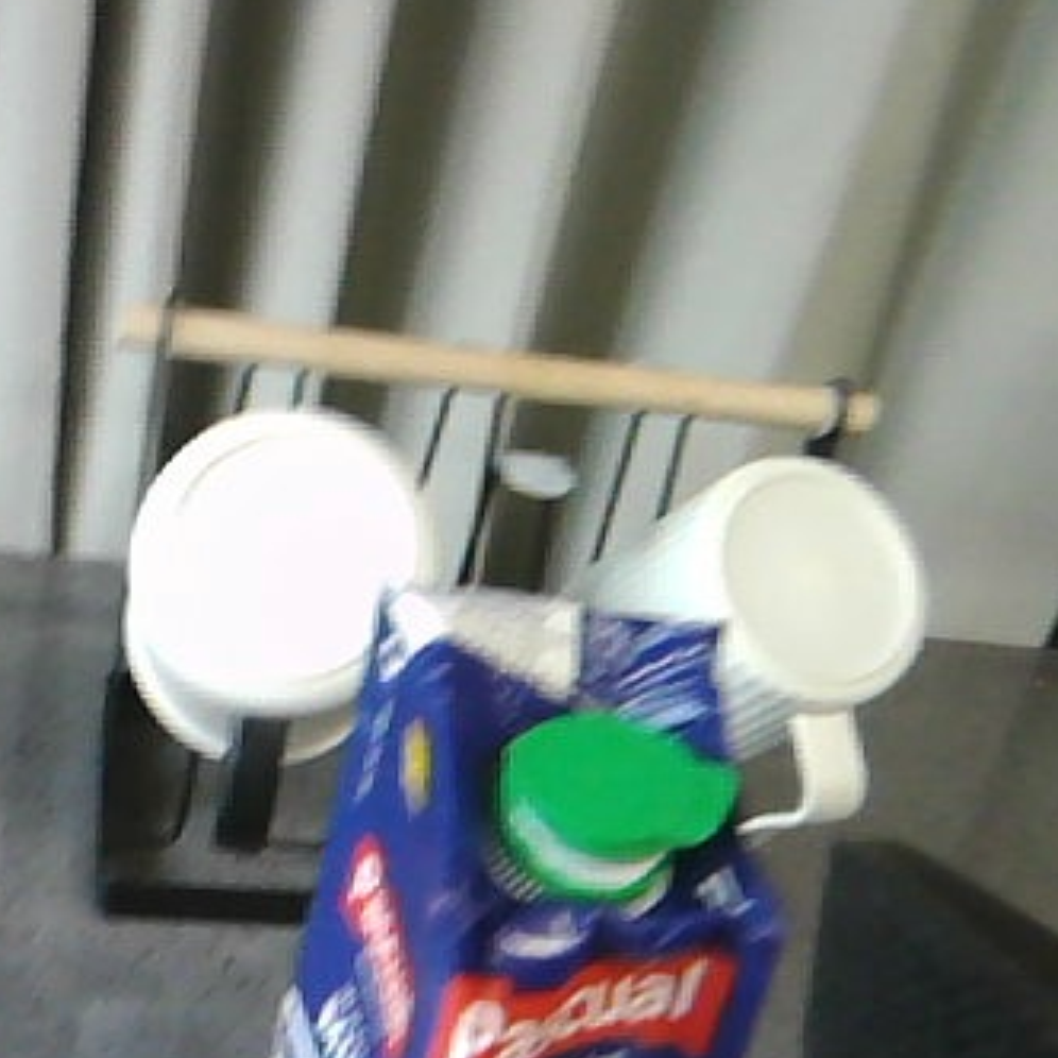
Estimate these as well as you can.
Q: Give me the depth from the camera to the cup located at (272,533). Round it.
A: It's 43 centimeters away.
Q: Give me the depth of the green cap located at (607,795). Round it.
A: It's 24 centimeters away.
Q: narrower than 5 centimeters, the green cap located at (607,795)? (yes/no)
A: yes
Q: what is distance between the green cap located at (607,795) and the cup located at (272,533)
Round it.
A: Straight line: 20 centimeters.
